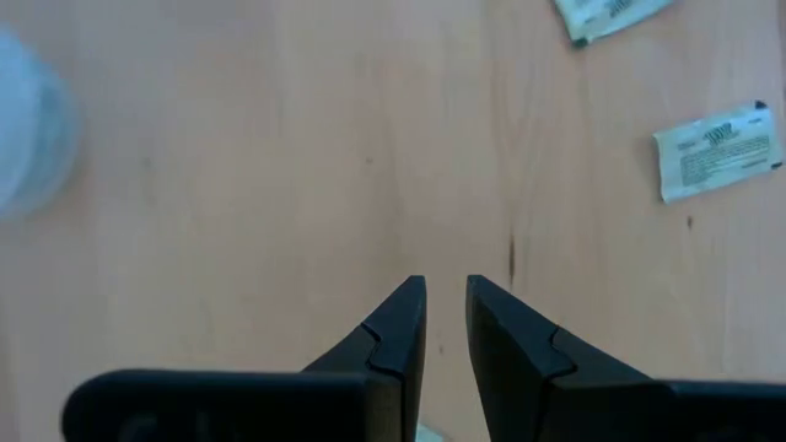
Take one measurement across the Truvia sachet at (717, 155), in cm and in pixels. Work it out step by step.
Physical size ~ 3.2 cm
Edges: (706, 119), (726, 184)
Apparent size = sqrt((726 - 706)**2 + (184 - 119)**2) = 68 px
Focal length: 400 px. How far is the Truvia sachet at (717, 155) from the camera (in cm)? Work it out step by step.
Distance from the camera = focal length * physical size / apparent size = 400 * 3.2 / 68 = 18.8 cm
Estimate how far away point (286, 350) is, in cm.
18.4
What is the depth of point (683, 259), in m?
0.187
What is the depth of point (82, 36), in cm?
18.1
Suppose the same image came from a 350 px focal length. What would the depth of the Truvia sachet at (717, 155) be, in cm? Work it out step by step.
Distance from the camera = focal length * physical size / apparent size = 350 * 3.2 / 68 = 16.5 cm
